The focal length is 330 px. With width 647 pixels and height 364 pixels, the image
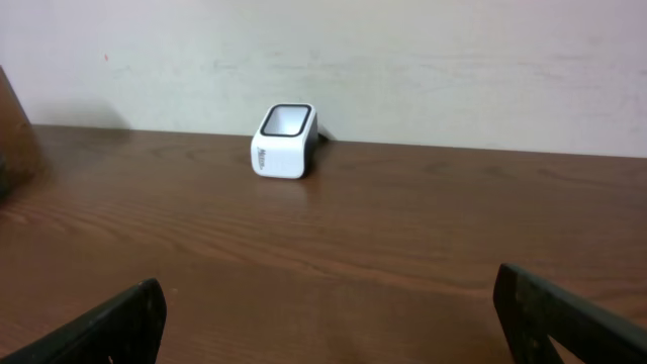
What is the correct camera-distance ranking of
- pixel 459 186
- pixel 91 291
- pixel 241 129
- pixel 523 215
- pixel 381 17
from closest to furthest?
pixel 91 291
pixel 523 215
pixel 459 186
pixel 381 17
pixel 241 129

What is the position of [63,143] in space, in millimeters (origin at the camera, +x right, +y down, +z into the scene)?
(-584, -85, 736)

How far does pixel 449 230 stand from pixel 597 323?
337 mm

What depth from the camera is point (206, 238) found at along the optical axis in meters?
0.400

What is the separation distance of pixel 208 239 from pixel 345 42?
379 mm

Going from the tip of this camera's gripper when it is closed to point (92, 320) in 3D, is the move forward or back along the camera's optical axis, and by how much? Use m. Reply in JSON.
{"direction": "back", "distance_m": 0.026}

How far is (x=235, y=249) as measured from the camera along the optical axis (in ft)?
1.245

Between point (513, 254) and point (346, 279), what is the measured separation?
178 millimetres

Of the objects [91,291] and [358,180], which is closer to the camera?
[91,291]

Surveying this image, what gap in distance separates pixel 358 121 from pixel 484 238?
316 mm

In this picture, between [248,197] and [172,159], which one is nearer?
[248,197]

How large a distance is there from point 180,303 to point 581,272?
15.28 inches

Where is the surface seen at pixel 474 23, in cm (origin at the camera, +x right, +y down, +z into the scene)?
(22.7, -23.1, 47.9)

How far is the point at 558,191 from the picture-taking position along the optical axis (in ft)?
1.425

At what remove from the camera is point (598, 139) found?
1.645 ft

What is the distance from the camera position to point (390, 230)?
1.279 feet

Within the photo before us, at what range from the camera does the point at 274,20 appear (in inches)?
22.17

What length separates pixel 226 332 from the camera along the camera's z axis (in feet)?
0.935

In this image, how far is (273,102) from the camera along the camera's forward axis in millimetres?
638

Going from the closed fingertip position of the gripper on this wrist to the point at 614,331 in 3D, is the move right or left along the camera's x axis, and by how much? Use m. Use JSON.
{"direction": "right", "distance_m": 0.053}

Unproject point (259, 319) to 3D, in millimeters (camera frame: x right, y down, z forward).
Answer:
(-55, 125, 294)

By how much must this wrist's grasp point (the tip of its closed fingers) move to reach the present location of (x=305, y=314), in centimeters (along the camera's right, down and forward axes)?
(-1.3, 8.6, 20.0)

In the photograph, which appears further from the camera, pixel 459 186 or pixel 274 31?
pixel 274 31

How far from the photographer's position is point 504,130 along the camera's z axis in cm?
53.6

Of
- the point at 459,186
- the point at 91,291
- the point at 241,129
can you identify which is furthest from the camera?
the point at 241,129

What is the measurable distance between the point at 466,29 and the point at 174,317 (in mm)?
531

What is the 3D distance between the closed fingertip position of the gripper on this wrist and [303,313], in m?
0.220
